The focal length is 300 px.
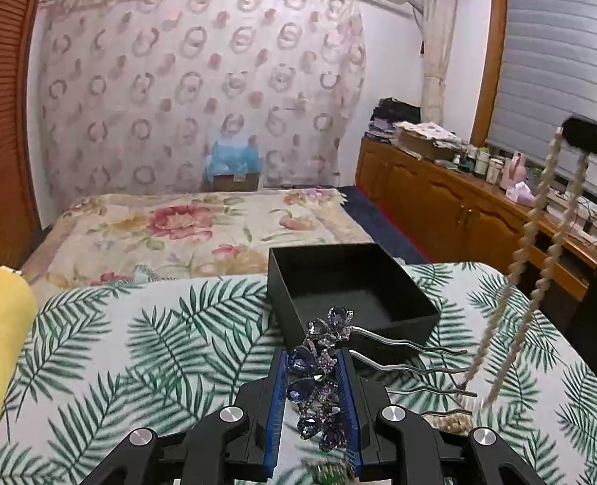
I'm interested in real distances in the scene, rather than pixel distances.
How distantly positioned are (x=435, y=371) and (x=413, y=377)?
0.088 ft

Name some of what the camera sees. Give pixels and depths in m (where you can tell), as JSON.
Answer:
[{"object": "wooden cabinet", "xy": [449, 205], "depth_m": 1.476}, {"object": "floral bed", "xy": [195, 233], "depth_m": 1.030}, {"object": "open black box", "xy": [352, 287], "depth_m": 0.341}, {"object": "necklace", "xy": [518, 264]}]

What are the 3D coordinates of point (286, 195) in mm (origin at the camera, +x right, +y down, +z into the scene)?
(-57, -219, 1393)

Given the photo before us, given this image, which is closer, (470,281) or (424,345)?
(424,345)

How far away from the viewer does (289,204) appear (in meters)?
1.340

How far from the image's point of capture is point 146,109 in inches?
64.27

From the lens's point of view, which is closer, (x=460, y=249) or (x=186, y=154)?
(x=460, y=249)

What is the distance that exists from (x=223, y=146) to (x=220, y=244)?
1218 millimetres

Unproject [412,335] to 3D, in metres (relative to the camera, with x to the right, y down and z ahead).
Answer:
(0.099, 0.079, 0.236)

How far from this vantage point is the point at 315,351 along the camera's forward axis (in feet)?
0.394

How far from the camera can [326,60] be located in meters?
1.840

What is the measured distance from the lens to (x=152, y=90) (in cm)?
158.8

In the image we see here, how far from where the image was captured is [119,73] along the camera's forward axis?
143.7cm

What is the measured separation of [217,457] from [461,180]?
1.650 meters

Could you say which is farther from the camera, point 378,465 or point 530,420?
point 530,420

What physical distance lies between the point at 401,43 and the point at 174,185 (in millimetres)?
2026

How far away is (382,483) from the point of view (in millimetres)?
150

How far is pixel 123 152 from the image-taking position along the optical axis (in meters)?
1.692
